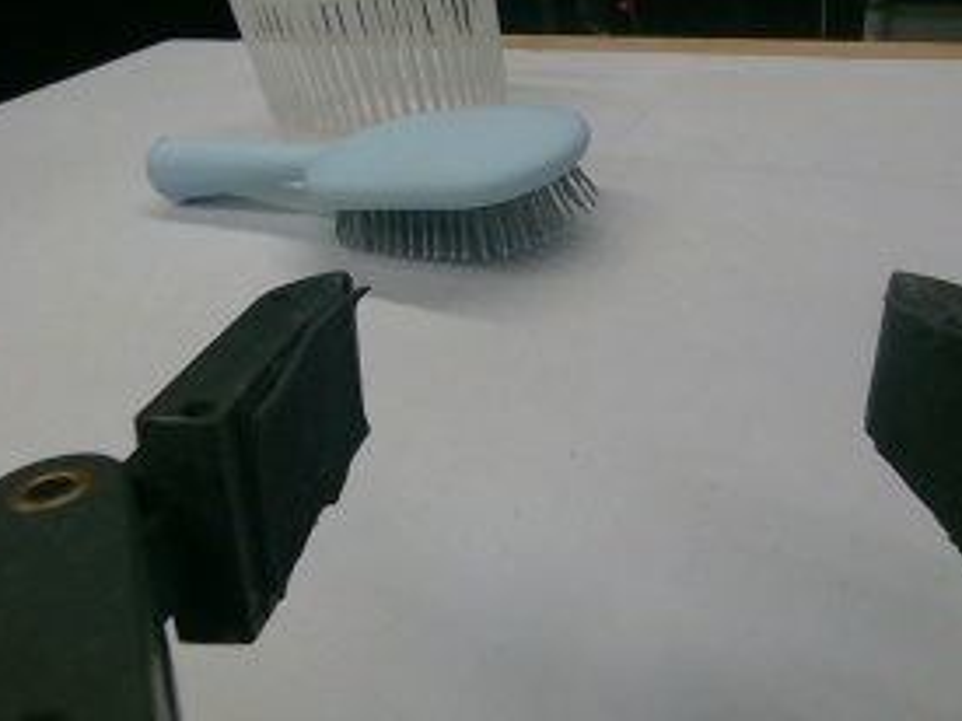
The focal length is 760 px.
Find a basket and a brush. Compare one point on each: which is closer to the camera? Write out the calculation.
Basket: pixel (362, 5), depth ≈ 31.6 cm
Brush: pixel (449, 187), depth ≈ 25.1 cm
Compare the depths: 25.1 < 31.6
Closer to the camera: brush
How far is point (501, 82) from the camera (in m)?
0.378
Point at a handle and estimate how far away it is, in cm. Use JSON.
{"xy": [197, 169], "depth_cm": 34.0}
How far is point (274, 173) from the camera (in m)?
0.322
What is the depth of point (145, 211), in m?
0.363
